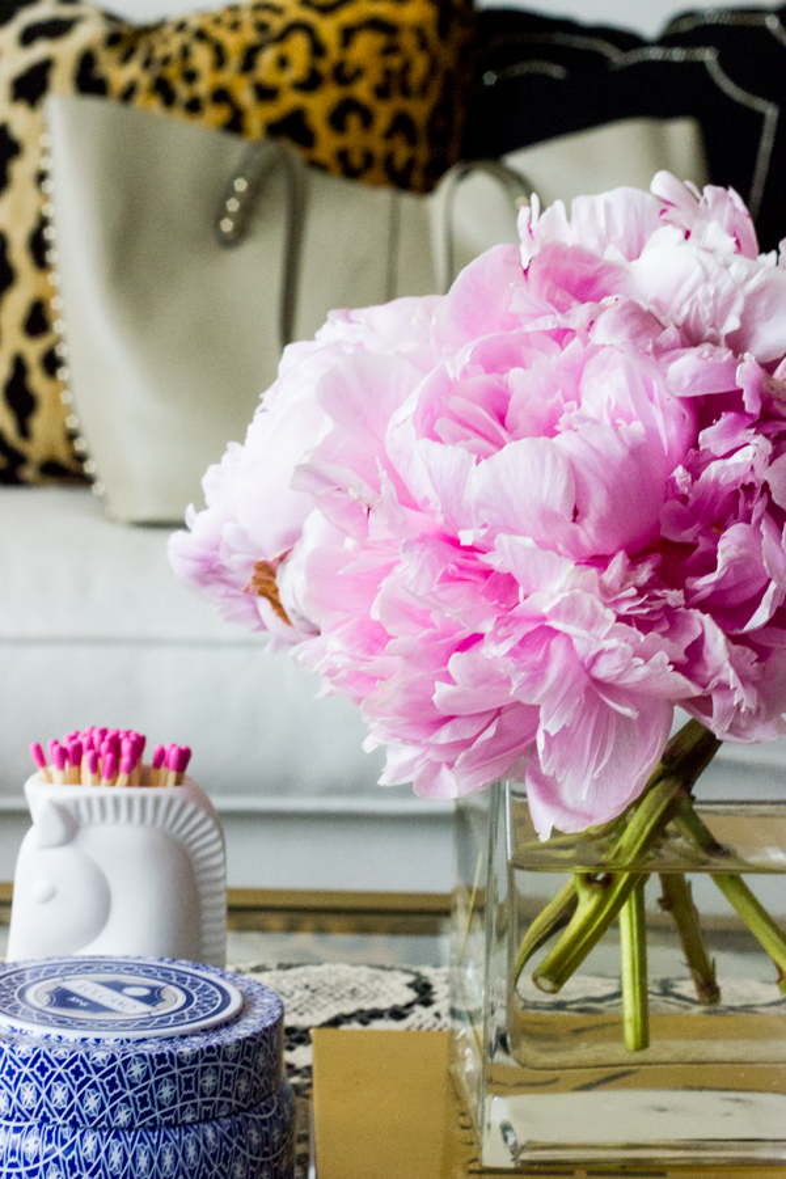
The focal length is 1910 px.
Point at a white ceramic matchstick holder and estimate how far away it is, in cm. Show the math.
Location: (121, 873)
Endpoints: (16, 873), (225, 875)
Apparent size = √((225 - 16)² + (875 - 873)²) = 209 px
Actual size ≈ 7.1 cm
Distance = focal length × actual size / apparent size = 1910 × 7.1 / 209 = 64.9 cm
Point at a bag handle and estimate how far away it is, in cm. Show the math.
Location: (246, 207)
Endpoints: (257, 144), (288, 341)
Apparent size = √((288 - 257)² + (341 - 144)²) = 199 px
Actual size ≈ 13.6 cm
Distance = focal length × actual size / apparent size = 1910 × 13.6 / 199 = 130.5 cm
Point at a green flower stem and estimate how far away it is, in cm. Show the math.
Location: (626, 854)
Endpoints: (545, 991), (705, 729)
Apparent size = √((705 - 545)² + (991 - 729)²) = 307 px
Actual size ≈ 9.0 cm
Distance = focal length × actual size / apparent size = 1910 × 9.0 / 307 = 56.0 cm
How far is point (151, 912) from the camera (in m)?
0.64
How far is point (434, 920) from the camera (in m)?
0.80
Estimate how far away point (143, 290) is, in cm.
127.8
